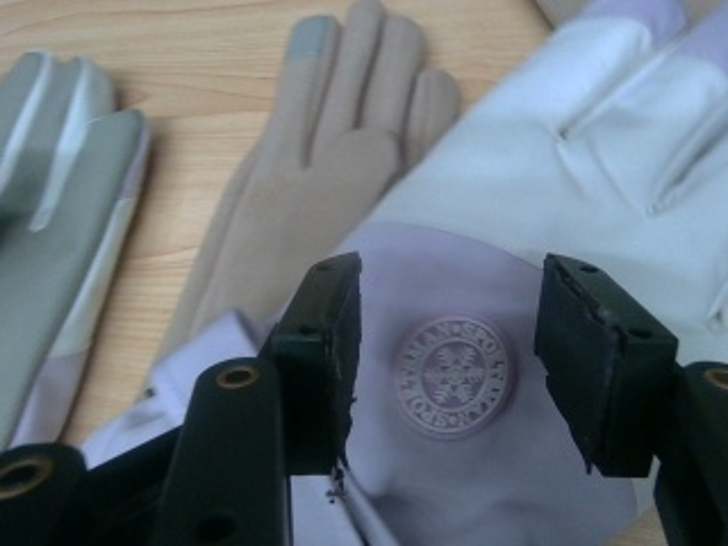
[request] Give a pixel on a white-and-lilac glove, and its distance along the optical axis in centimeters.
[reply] (556, 171), 12 centimeters
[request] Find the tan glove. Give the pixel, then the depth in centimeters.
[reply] (308, 194), 17 centimeters
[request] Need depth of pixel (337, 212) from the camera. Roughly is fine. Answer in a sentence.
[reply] From the viewpoint of this photo, pixel (337, 212) is 16 centimeters away.
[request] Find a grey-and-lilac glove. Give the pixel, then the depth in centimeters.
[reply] (23, 228), 20 centimeters
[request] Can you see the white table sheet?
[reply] no
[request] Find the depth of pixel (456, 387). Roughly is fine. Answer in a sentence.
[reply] From the lens, pixel (456, 387) is about 11 centimeters away.
